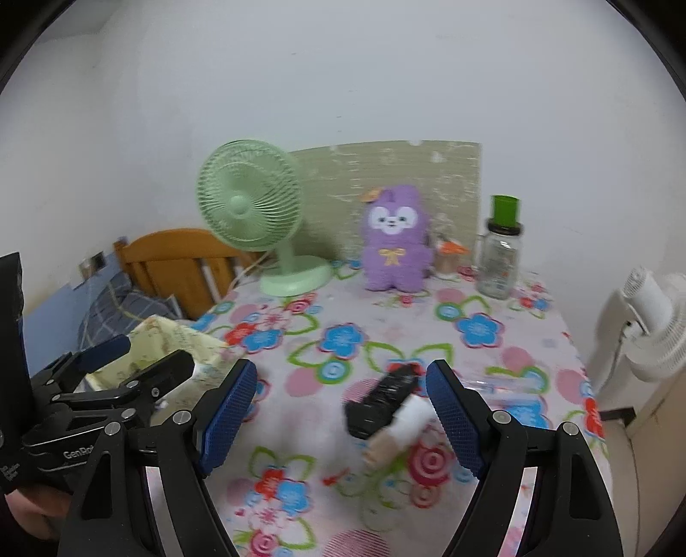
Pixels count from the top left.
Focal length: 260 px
If the fluffy purple plush bunny stays put, does the beige-white tube need a nudge closer to the camera or farther from the camera to meet it?
Answer:
farther
Is the fluffy purple plush bunny less than 10 centimetres in width? (yes/no)
Answer:
no
Does the beige-white tube need to move down or up in the image so that it reaches the fluffy purple plush bunny?
Answer:
up
